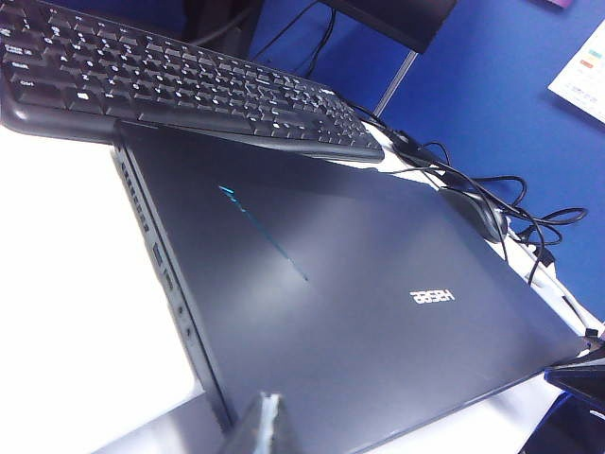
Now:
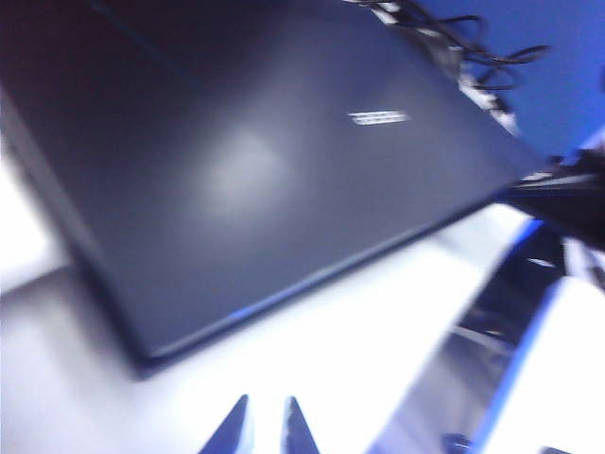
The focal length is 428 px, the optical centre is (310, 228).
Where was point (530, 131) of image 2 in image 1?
[577, 283]
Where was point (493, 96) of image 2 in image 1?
[535, 247]
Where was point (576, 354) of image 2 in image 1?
out of view
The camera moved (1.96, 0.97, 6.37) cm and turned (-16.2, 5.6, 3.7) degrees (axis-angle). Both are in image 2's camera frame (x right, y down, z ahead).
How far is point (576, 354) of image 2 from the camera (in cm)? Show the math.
Match in image 1: out of view, so can't triangulate
Estimated depth: about 38.0 cm
